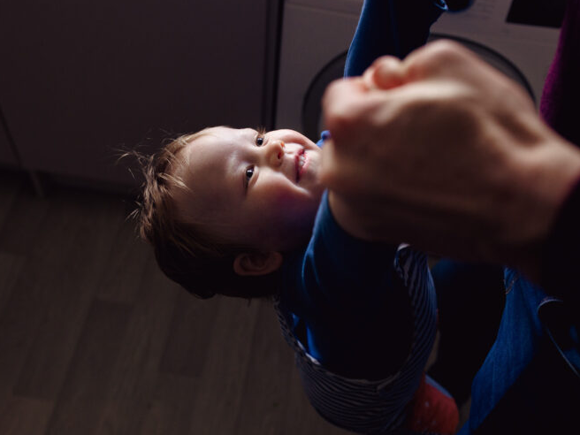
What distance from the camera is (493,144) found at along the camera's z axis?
0.86 feet

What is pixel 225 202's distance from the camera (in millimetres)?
692

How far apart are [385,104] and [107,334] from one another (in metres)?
1.25

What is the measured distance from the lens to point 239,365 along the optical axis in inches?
52.8

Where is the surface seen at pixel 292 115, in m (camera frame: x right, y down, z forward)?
(0.01, -0.24, 1.34)

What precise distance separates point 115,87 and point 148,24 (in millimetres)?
196

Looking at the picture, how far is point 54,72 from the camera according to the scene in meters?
1.26

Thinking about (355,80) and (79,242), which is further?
(79,242)

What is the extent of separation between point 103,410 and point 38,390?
0.55 ft

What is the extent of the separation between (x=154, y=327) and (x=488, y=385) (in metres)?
0.95

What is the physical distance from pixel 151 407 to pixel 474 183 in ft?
3.90

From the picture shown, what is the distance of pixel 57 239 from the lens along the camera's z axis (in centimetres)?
153

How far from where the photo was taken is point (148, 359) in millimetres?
1345

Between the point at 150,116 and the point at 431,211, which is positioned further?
the point at 150,116

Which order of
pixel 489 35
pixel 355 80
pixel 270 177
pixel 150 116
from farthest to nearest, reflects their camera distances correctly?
pixel 150 116 → pixel 489 35 → pixel 270 177 → pixel 355 80

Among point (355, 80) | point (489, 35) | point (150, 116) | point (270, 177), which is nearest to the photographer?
point (355, 80)

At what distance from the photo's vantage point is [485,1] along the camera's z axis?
107 cm

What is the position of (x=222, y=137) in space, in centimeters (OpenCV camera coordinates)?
(-9, -10, 72)

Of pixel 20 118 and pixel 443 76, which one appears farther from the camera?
pixel 20 118

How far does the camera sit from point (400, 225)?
0.95 feet

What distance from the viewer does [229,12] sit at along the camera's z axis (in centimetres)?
112

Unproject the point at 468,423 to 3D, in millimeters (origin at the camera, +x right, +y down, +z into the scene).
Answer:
(211, 244, 670)

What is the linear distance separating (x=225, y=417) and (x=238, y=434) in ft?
0.16
